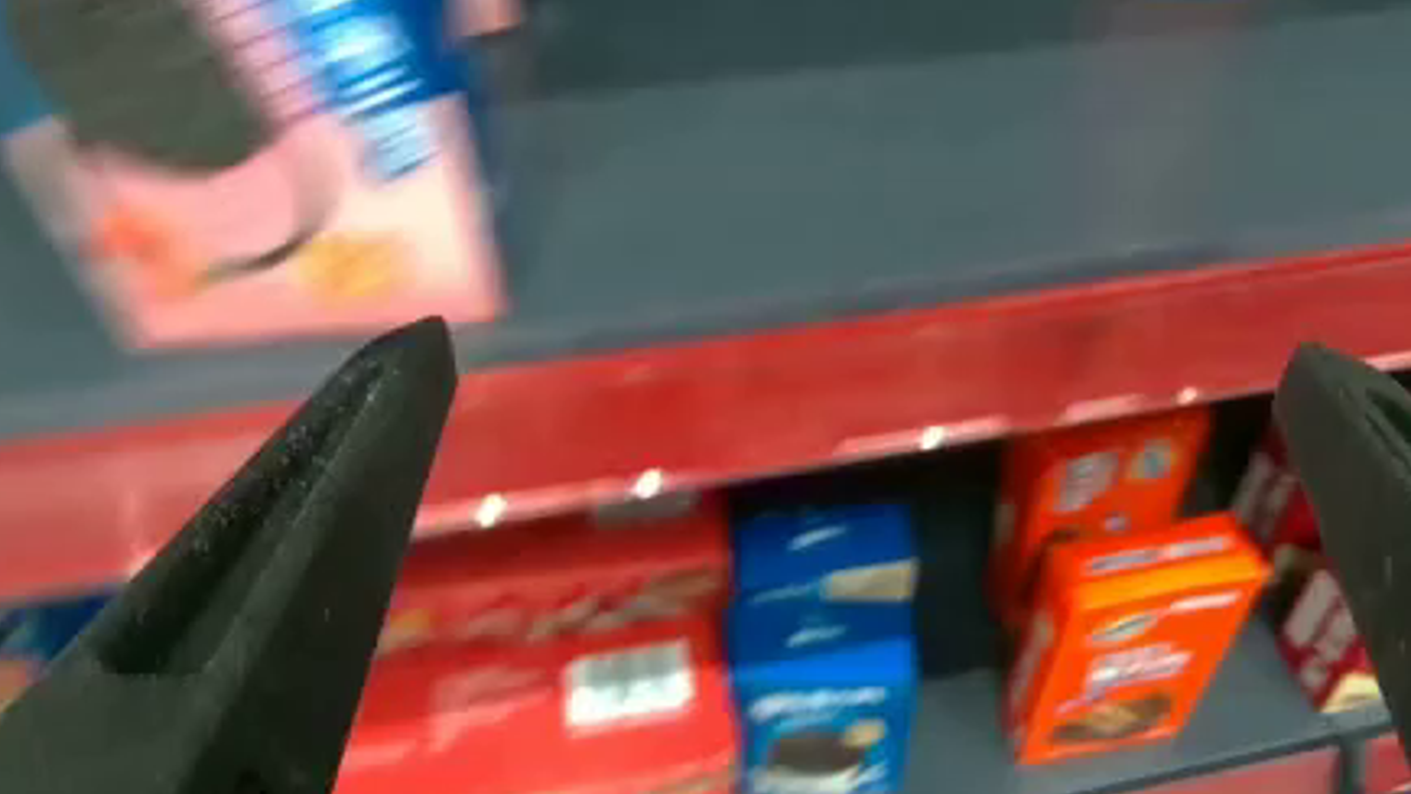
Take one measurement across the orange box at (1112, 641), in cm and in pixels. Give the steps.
Physical size ≈ 12.2 cm
Edges: (1016, 660), (1243, 616)
Apparent size = √((1243 − 1016)² + (660 − 616)²) = 231 px
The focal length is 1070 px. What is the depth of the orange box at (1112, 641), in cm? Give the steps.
Distance = focal length × physical size ÷ apparent size = 1070 × 12.2 ÷ 231 = 56.5 cm
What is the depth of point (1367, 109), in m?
0.374
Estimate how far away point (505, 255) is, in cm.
31.8
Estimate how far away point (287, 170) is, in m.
0.261
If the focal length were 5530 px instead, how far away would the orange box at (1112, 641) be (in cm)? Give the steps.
Distance = focal length × physical size ÷ apparent size = 5530 × 12.2 ÷ 231 = 292.1 cm
